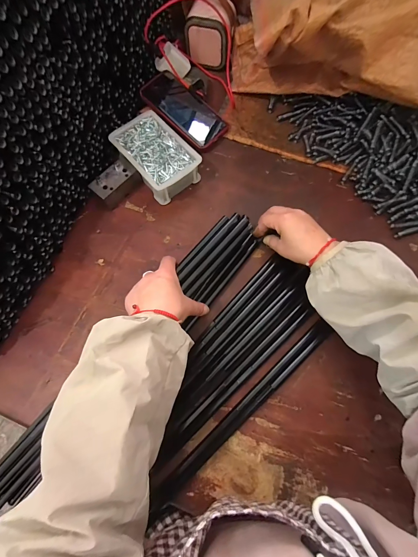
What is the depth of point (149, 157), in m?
0.447
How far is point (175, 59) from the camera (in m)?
0.497
